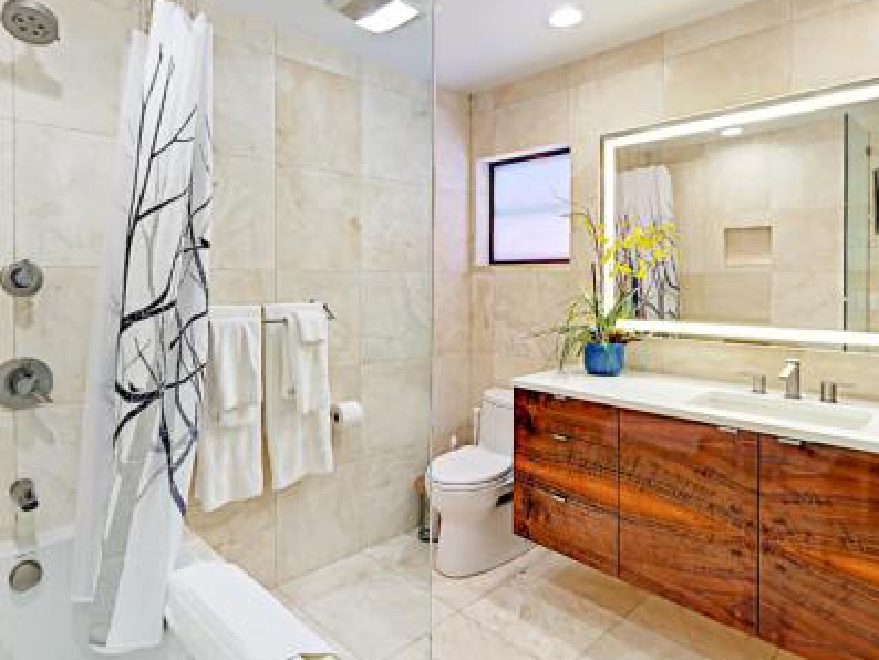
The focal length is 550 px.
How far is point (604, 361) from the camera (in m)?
2.428
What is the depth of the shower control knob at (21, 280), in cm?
157.3
